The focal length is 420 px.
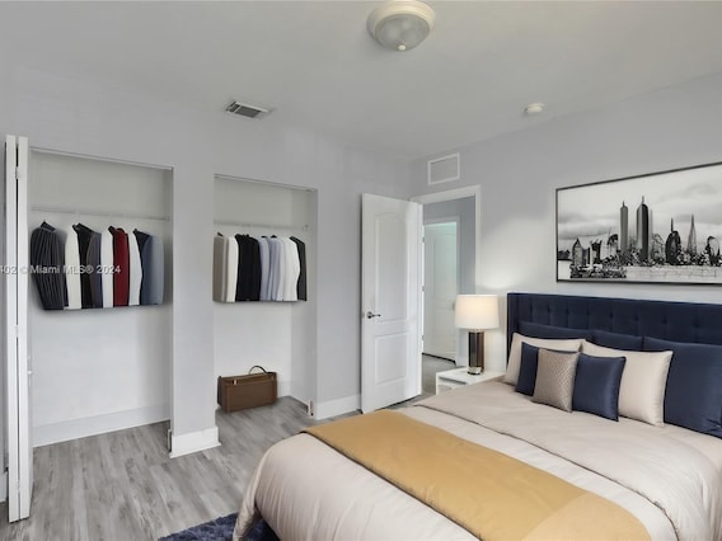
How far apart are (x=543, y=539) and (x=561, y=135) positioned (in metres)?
2.90

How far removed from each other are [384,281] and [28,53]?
10.00 feet

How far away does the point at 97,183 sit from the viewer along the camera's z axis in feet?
11.5

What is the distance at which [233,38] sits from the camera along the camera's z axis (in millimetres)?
2227

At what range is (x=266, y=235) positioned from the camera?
4318 millimetres

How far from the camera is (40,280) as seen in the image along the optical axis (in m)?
3.03

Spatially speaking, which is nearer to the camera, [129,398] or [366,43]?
[366,43]

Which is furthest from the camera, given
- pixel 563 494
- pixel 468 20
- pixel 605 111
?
pixel 605 111

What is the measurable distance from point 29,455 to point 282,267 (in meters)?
2.23

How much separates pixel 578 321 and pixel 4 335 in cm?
372

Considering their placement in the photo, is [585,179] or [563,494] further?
[585,179]

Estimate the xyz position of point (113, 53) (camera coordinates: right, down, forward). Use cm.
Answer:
(-140, -123, 240)

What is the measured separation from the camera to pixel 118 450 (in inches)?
125

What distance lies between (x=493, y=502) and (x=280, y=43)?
235cm

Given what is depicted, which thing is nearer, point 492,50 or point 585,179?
point 492,50

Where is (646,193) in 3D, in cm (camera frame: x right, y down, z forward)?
(189, -51, 277)

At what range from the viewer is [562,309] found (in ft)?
10.2

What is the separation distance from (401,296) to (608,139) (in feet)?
7.35

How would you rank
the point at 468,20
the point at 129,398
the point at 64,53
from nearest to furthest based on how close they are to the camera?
the point at 468,20
the point at 64,53
the point at 129,398

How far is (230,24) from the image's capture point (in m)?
2.10

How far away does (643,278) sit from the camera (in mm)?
2783

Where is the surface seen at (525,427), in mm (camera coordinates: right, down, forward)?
(841, 802, 2147)

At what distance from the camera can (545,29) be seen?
2.10 metres
